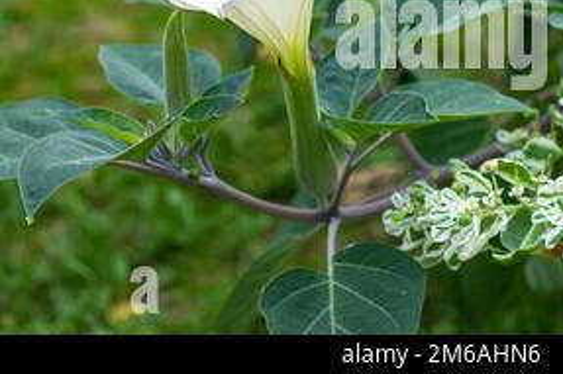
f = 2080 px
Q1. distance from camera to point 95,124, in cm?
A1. Maybe 84 cm.

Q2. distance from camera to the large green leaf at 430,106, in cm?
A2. Maybe 85 cm.

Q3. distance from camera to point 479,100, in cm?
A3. Maybe 84 cm.

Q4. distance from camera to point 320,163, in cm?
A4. Maybe 88 cm.

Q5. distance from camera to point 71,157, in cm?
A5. Maybe 80 cm.

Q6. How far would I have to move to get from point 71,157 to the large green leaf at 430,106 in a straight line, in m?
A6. Looks like 0.15 m.

